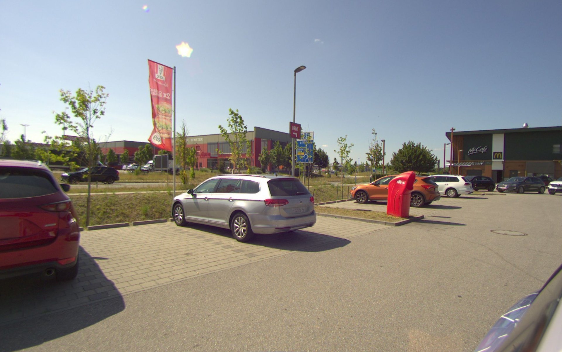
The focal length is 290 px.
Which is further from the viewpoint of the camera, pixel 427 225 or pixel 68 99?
pixel 68 99

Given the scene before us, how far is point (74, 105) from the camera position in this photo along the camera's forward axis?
35.5ft

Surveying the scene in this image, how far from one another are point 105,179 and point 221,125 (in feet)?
60.9

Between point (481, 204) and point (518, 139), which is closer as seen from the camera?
point (481, 204)

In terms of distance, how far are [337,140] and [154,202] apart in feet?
50.1

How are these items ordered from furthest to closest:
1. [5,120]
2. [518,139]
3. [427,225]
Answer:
[518,139] > [5,120] > [427,225]

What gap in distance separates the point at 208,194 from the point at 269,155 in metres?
56.3

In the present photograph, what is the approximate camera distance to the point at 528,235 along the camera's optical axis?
7073 mm

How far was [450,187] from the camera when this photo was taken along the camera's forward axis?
62.6ft

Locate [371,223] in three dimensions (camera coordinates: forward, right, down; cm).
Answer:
(887, 287, 148)

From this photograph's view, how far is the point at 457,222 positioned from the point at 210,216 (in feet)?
24.6

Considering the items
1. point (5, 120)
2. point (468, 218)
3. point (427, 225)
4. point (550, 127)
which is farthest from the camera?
point (550, 127)

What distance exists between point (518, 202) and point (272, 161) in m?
54.5

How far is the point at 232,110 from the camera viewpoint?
50.9 ft

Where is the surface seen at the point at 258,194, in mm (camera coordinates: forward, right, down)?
(6255, -414, 457)

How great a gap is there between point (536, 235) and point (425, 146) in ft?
174

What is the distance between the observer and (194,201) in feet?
25.3

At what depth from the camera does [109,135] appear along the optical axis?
1142cm

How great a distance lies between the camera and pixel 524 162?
50.4m

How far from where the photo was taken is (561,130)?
47872mm

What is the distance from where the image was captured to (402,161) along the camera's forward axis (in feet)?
151

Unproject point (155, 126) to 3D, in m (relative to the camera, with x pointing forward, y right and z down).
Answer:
(13.61, -5.70, -2.09)
